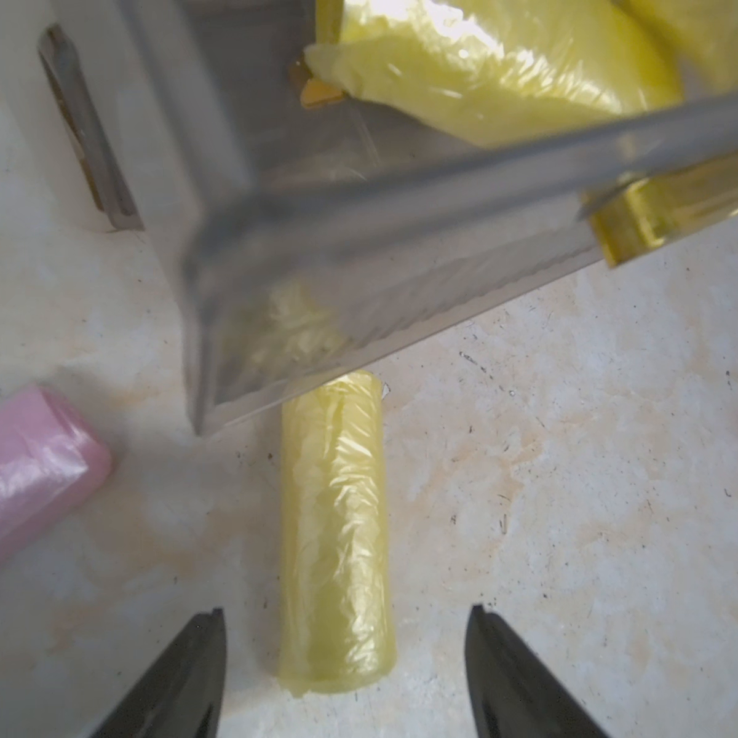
To aim at the table roll at (339, 652), must I shift up or down in what my camera sees?
(A) up (B) down
(B)

How far ahead of the fingertips, along the approach axis, is the table roll at (339, 652)?
1.9 centimeters

